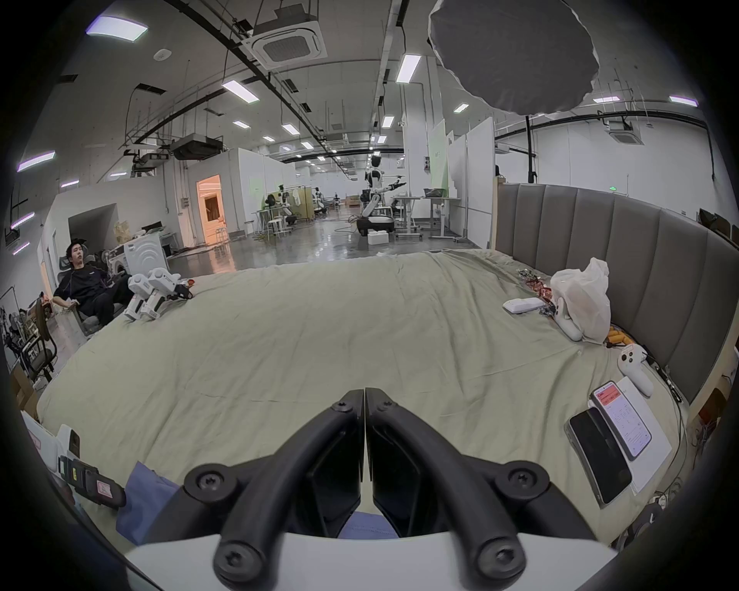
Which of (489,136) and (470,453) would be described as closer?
(470,453)

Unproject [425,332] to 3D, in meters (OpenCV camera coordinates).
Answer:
(0.118, 0.077, 0.450)

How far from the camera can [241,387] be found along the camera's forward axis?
0.32m

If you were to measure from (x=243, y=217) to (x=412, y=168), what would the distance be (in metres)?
5.09

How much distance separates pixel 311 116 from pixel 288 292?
8.03 meters

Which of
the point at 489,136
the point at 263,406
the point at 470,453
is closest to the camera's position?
the point at 470,453

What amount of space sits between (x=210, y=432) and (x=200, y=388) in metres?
0.12

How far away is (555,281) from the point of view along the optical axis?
0.46m

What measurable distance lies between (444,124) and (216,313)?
3923 mm

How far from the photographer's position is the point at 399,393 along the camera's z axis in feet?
1.03

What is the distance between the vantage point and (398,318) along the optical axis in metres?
0.51

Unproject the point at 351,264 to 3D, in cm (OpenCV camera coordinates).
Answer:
(-8.0, -13.6, 92.0)

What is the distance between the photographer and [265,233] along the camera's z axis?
5.42 m

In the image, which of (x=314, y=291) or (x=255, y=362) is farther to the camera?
(x=314, y=291)

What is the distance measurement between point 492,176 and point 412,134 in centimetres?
381.1

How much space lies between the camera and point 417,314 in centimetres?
51.8

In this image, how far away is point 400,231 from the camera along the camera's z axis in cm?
396.2

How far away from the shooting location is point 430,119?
441.9 cm

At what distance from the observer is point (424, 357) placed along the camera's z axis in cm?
38.1

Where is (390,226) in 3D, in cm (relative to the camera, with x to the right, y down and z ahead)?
(36.2, -127.2, 383.3)

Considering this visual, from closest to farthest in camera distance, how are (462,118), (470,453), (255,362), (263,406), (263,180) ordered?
1. (470,453)
2. (263,406)
3. (255,362)
4. (462,118)
5. (263,180)

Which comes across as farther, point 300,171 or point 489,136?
point 300,171

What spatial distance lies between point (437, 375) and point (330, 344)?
219 millimetres
